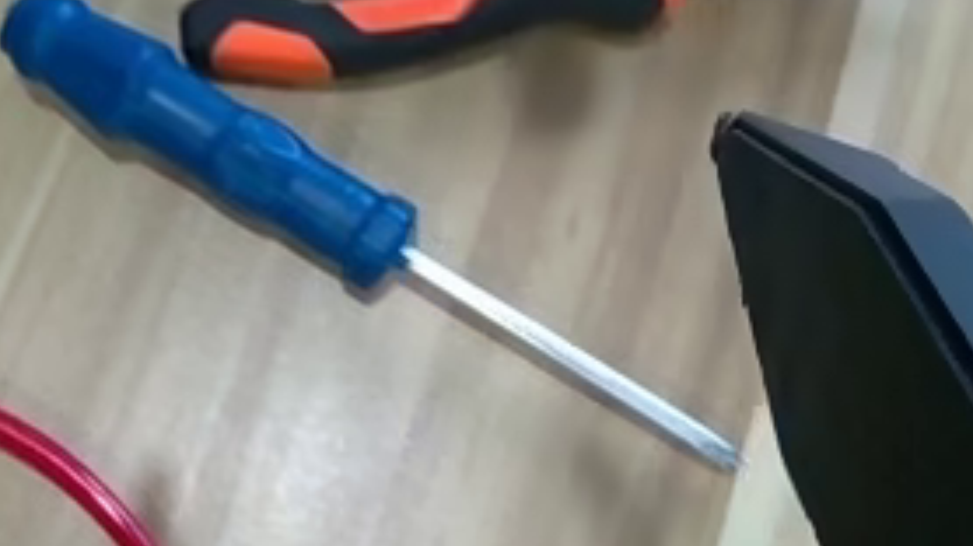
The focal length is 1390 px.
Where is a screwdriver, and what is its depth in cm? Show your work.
Position in the image: (110, 75)
Endpoints: (9, 17), (736, 451)
Apparent size = √((736 - 9)² + (451 - 17)²) = 847 px
Real size ≈ 16.0 cm
Depth = focal length × real size / apparent size = 1390 × 16.0 / 847 = 26.3 cm
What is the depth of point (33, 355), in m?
0.26
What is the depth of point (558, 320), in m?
0.26
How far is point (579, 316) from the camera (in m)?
0.26
